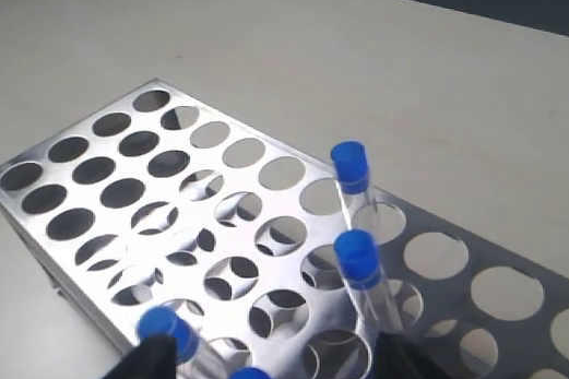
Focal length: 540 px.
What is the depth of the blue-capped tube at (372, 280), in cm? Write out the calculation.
Physical size ≈ 1.1 cm
Edge pixels: (349, 289), (386, 276)
Size in pixels = √((386 - 349)² + (289 - 276)²) = 39 px
Depth = focal length · physical size / size in pixels = 540 · 1.1 / 39 = 15.2 cm
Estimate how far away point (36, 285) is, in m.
0.334
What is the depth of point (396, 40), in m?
0.472
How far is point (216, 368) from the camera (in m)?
0.160
